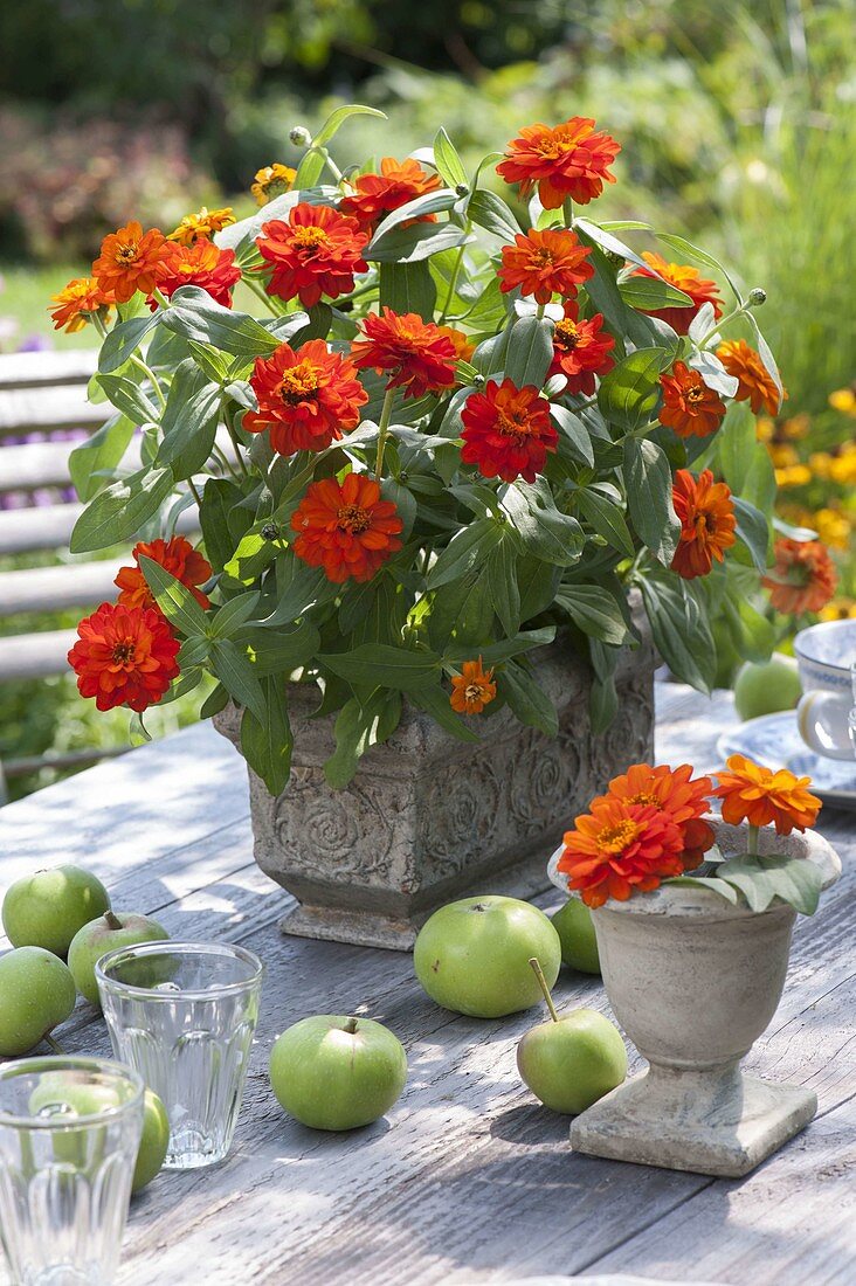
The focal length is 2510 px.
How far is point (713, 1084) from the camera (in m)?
1.057
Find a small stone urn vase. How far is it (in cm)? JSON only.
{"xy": [697, 1023], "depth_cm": 103.8}
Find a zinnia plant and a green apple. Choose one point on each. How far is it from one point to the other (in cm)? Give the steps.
Zinnia plant: pixel (421, 455), depth ≈ 119.5 cm
Green apple: pixel (485, 955), depth ≈ 115.6 cm
Offset across the image ≈ 23.5 cm
Depth offset = 119.5 - 115.6 = 3.9 cm
Total distance = √(offset across the image² + depth offset²) = √(23.5² + 3.9²) = 23.8 cm
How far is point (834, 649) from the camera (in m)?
1.439
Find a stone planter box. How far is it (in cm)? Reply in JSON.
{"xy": [439, 806], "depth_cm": 124.2}
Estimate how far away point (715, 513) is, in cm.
122.5
